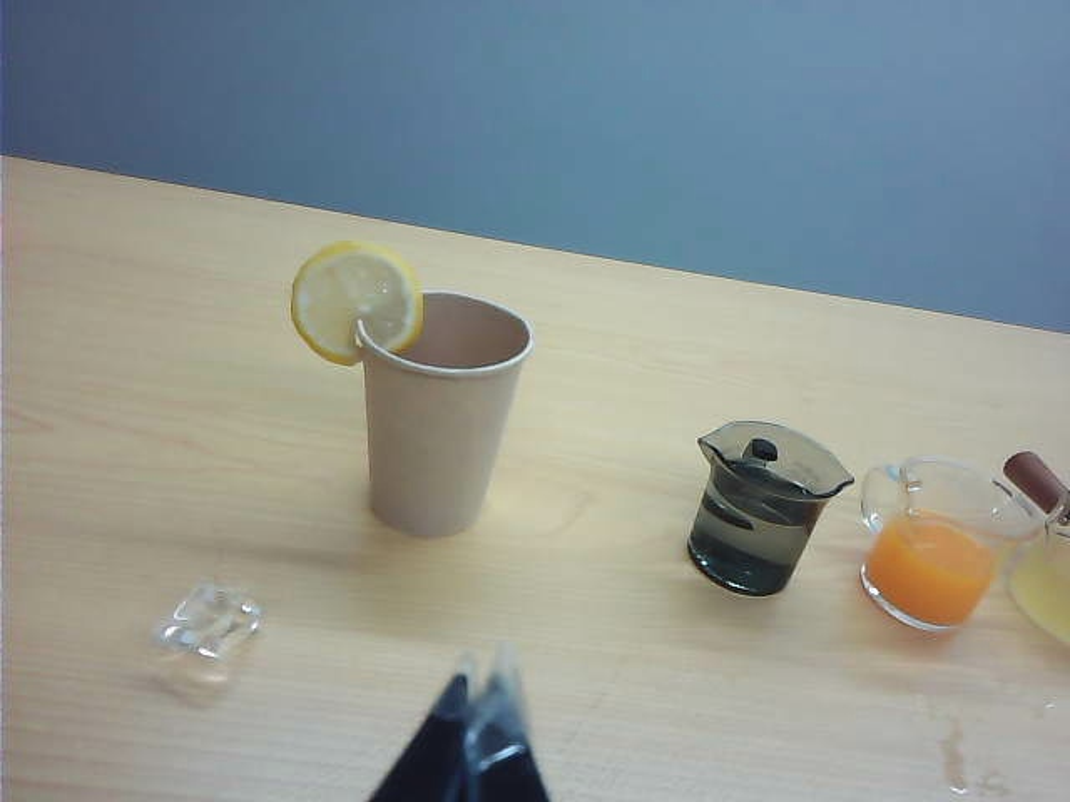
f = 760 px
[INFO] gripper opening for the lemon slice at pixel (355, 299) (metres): 0.053
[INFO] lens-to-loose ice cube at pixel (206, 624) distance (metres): 0.280
